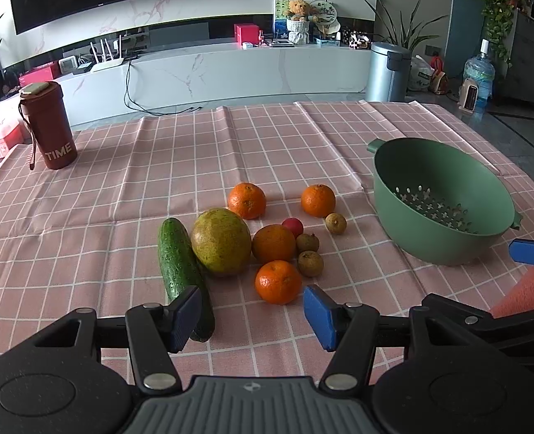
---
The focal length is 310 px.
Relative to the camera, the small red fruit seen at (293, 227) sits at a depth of 34.8 cm.
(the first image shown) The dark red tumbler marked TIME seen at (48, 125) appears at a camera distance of 42.4 cm.
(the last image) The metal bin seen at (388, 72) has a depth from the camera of 149.7 cm.
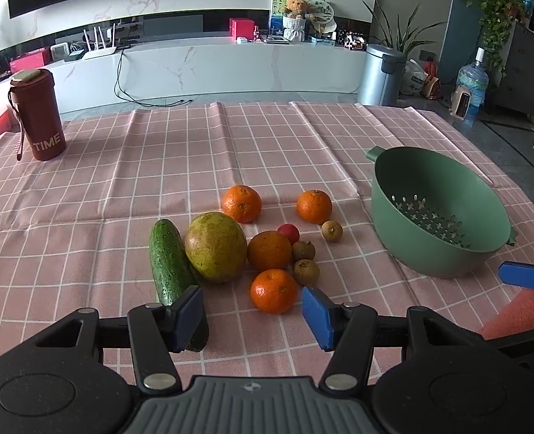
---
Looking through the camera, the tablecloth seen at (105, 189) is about 39.8 cm away.
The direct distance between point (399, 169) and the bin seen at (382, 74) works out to 139.8 cm.
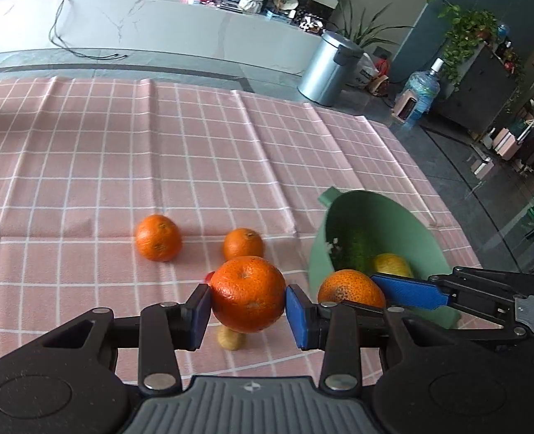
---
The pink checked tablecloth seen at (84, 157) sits 33.5 cm from the camera.
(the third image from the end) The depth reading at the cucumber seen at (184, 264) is 28.6 cm.
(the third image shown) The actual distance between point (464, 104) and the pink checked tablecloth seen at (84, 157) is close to 322.4 cm.
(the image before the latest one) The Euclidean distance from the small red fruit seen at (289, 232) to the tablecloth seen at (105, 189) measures 26.7 cm.
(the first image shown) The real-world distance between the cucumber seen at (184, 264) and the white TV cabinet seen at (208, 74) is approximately 160.2 cm.
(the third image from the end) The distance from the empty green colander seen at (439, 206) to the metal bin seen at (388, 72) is 140.6 cm.
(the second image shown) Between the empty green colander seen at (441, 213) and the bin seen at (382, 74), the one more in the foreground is the empty green colander.
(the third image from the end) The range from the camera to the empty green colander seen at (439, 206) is 41.0 cm.
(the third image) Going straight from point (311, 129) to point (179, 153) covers 28.4 cm.
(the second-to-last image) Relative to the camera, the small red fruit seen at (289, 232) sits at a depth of 34.0 cm.
